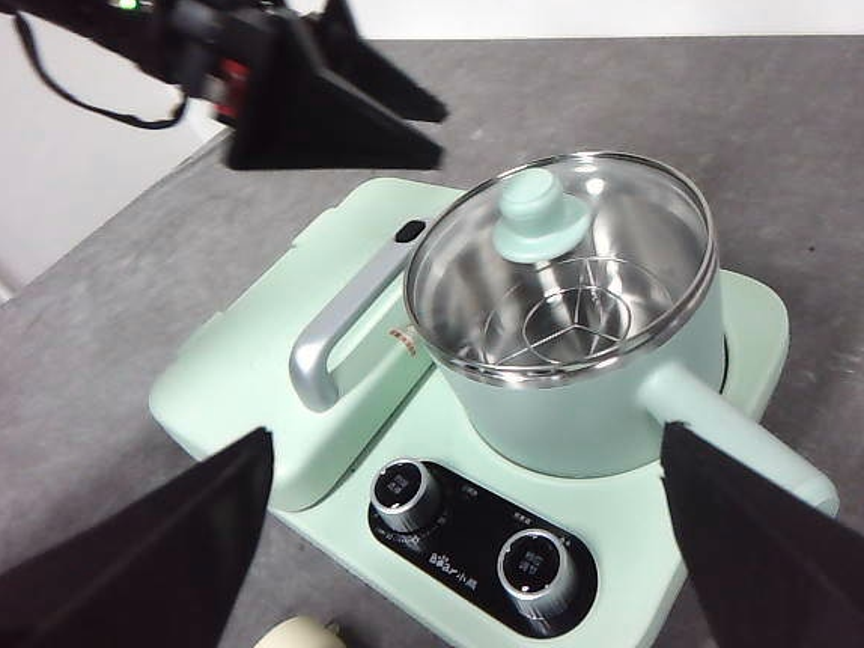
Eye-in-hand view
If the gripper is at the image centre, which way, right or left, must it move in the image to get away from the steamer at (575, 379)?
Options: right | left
left
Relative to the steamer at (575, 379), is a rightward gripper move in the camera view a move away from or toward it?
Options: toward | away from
toward
